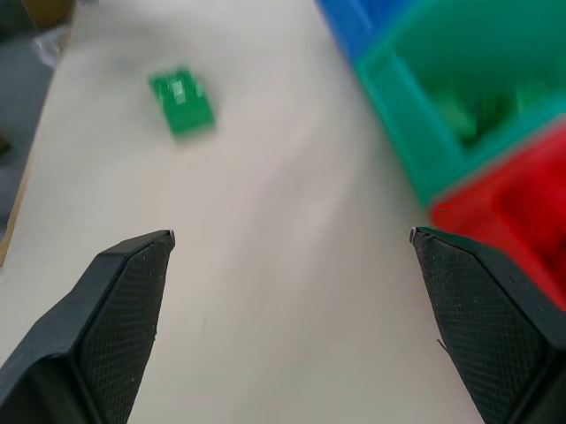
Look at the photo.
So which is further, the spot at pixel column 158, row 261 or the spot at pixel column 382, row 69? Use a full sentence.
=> Of the spot at pixel column 158, row 261 and the spot at pixel column 382, row 69, the camera is farther from the spot at pixel column 382, row 69.
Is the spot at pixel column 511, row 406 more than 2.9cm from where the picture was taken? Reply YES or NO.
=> YES
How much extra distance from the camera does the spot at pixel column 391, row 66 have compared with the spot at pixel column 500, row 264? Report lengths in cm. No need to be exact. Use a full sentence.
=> Relative to the camera, the spot at pixel column 391, row 66 is deeper than the spot at pixel column 500, row 264 by 13cm.
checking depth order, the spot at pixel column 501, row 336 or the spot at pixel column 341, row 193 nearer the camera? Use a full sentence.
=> Between the spot at pixel column 501, row 336 and the spot at pixel column 341, row 193, the lens is nearest to the spot at pixel column 501, row 336.
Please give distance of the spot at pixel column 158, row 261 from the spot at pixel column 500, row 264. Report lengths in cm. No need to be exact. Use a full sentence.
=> distance from the spot at pixel column 158, row 261 to the spot at pixel column 500, row 264 is roughly 8cm
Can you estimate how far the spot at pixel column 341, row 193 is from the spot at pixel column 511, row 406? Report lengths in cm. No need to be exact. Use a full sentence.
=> The distance separating the spot at pixel column 511, row 406 and the spot at pixel column 341, row 193 is roughly 16cm.
